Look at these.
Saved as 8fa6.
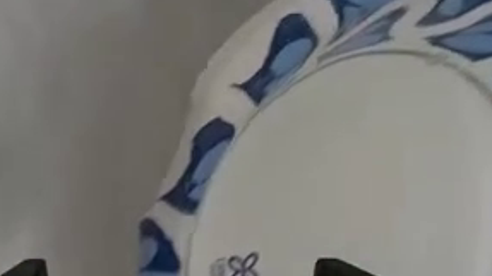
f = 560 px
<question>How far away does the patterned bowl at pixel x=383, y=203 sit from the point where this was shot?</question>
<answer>0.20 meters</answer>
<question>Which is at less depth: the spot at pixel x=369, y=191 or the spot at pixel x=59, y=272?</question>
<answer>The spot at pixel x=59, y=272</answer>
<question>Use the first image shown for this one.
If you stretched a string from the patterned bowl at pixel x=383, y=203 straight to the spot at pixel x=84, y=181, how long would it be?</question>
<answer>0.10 meters</answer>
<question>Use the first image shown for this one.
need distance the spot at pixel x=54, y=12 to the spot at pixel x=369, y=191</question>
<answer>0.12 meters</answer>
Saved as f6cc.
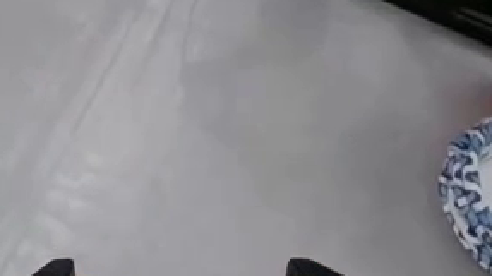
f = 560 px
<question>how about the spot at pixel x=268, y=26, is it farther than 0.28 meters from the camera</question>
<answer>Yes</answer>
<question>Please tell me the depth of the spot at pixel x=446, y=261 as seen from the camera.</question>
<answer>0.56 meters</answer>
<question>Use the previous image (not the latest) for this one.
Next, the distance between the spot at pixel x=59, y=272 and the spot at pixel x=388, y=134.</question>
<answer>0.11 meters</answer>
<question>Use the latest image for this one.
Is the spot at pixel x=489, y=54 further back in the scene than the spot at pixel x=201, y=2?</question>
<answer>Yes</answer>
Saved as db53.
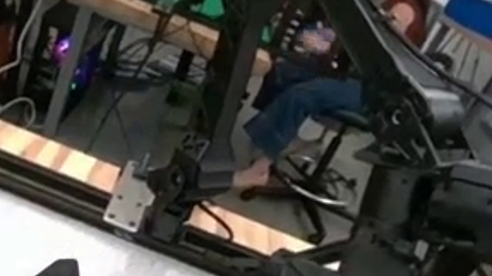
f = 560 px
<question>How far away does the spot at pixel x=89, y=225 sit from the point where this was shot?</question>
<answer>0.75 meters</answer>
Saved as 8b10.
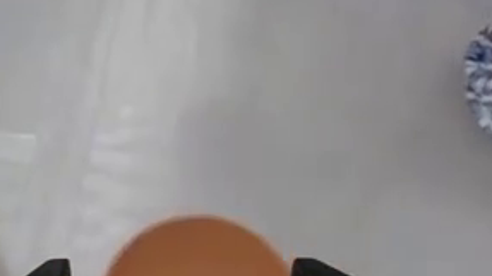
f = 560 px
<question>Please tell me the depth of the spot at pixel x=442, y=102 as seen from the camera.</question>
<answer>0.62 meters</answer>
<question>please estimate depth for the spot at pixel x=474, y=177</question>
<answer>0.58 meters</answer>
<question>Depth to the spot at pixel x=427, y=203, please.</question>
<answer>0.56 meters</answer>
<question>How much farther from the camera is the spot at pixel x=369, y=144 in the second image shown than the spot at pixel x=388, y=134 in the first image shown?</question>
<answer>0.42 meters</answer>
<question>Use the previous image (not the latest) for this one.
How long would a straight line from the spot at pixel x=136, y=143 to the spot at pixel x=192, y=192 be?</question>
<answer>2.12 meters</answer>
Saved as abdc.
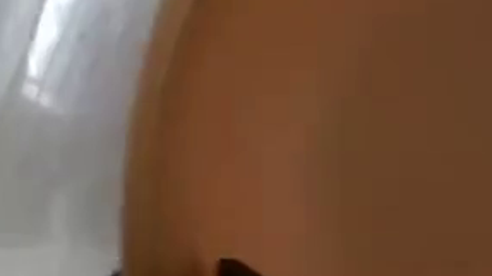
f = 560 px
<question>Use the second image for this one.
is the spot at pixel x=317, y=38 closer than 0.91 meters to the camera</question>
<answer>Yes</answer>
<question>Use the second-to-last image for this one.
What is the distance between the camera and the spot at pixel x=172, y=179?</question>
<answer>0.53 meters</answer>
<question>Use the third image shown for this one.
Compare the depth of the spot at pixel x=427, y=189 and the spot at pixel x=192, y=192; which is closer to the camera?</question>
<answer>The spot at pixel x=427, y=189</answer>
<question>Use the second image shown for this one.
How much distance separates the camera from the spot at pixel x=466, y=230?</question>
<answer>0.50 meters</answer>
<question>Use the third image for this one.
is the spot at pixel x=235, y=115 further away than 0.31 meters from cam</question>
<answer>Yes</answer>
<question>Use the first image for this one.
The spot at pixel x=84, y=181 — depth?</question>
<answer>0.14 meters</answer>
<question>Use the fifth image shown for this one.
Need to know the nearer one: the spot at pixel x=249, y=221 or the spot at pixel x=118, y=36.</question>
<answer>The spot at pixel x=249, y=221</answer>
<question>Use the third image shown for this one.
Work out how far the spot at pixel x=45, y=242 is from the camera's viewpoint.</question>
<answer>0.68 meters</answer>
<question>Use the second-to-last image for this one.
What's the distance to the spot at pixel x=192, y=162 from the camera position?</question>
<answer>0.54 meters</answer>
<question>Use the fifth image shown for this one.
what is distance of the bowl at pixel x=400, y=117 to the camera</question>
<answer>0.12 meters</answer>
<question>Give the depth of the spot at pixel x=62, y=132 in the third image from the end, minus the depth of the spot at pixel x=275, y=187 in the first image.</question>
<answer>2.37 meters</answer>
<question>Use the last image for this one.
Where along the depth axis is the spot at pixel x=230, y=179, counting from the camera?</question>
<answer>0.11 meters</answer>
